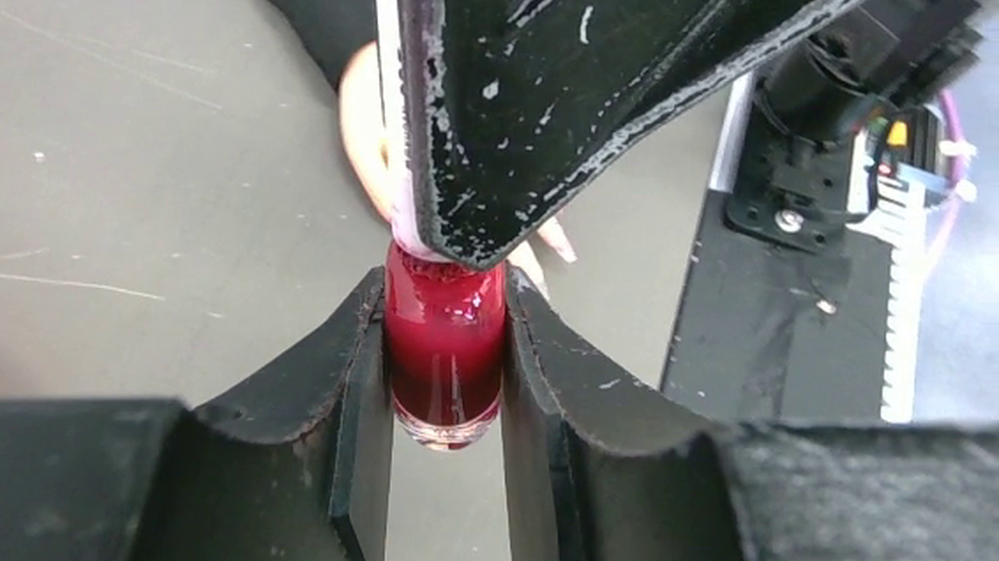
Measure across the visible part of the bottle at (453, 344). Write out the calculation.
Actual size ≈ 1.8 cm
Endpoints: (387, 344), (502, 344)
Size in pixels = 502 − 387 = 115 px
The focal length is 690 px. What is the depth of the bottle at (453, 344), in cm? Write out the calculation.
Depth = focal length × actual size ÷ size in pixels = 690 × 1.8 ÷ 115 = 10.8 cm
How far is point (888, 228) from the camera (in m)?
0.41
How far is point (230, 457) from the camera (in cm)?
4.2
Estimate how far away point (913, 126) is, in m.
0.45
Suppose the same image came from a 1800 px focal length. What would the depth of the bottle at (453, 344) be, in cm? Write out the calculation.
Depth = focal length × actual size ÷ size in pixels = 1800 × 1.8 ÷ 115 = 28.2 cm
